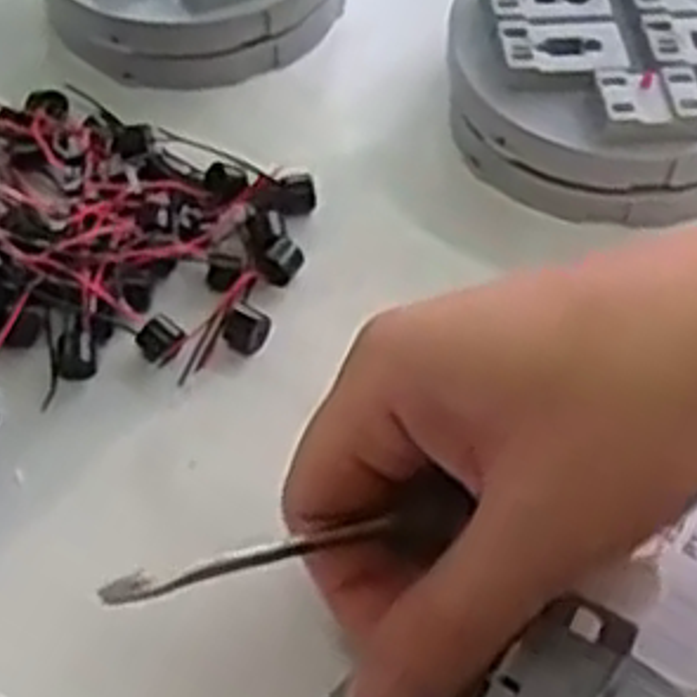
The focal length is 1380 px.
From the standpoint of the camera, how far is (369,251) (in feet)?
1.365

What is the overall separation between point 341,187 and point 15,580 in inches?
6.08

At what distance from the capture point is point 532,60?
1.342 ft

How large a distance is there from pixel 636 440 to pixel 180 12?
0.735 ft

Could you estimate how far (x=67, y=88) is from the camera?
449mm

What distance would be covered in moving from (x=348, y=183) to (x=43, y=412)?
0.118 meters

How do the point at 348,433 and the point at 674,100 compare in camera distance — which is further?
the point at 674,100

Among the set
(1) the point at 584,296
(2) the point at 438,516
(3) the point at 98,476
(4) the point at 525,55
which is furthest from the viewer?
(4) the point at 525,55

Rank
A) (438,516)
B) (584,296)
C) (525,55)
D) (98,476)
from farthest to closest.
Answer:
(525,55) → (98,476) → (438,516) → (584,296)

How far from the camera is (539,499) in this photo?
0.954 ft

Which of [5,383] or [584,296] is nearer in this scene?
[584,296]

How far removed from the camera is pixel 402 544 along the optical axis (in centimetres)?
32.1

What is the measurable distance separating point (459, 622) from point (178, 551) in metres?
0.093

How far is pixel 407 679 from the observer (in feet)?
0.973

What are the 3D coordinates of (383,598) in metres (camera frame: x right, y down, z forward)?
(0.008, 0.057, 0.318)

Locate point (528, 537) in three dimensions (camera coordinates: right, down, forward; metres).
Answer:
(0.037, 0.039, 0.291)

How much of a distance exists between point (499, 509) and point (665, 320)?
0.052 meters

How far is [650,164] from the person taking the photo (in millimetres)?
404

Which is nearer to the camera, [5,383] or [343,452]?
[343,452]

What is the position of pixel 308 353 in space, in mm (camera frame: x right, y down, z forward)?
(-11, 1, 390)

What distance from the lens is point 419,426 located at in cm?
29.9

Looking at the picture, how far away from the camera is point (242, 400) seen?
0.384 metres
